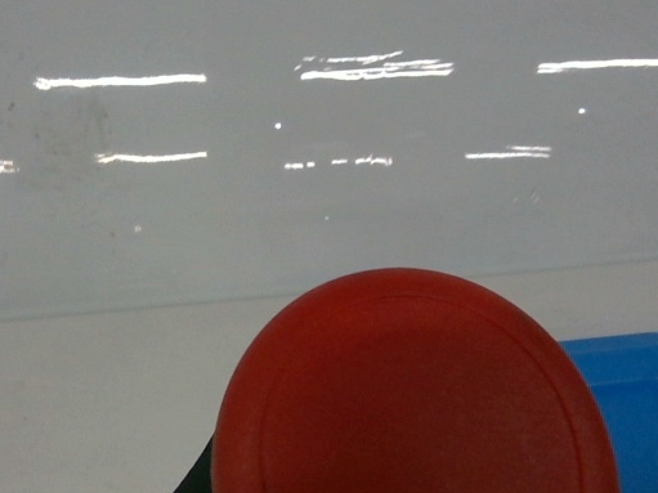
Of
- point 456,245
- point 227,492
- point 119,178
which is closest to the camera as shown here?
point 227,492

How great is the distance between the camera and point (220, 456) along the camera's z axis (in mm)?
66

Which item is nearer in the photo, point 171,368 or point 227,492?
point 227,492

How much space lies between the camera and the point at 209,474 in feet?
0.21

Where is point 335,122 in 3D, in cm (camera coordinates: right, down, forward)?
(0.6, -11.6, 48.3)

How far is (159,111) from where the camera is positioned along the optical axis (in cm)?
45.5

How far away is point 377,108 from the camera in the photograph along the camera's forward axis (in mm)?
487

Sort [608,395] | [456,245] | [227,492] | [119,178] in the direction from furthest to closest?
1. [456,245]
2. [119,178]
3. [608,395]
4. [227,492]

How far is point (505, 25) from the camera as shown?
488mm

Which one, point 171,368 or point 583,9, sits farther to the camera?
point 583,9

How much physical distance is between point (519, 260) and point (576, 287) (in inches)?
2.37

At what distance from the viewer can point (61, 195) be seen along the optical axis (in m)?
0.46

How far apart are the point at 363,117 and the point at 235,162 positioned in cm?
12.8

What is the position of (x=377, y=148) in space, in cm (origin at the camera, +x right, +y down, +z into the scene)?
(4.7, -9.5, 49.6)

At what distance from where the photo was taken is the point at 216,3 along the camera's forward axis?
43.6 cm

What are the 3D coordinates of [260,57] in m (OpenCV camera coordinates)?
(-0.061, -0.169, 0.456)

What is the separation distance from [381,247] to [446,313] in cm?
44.8

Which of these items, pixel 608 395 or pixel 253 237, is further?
pixel 253 237

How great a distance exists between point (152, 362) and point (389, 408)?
39.8cm

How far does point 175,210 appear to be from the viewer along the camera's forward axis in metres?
0.48

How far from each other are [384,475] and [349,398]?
0.035ft

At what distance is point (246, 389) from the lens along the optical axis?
0.07 meters

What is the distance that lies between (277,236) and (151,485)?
241 millimetres
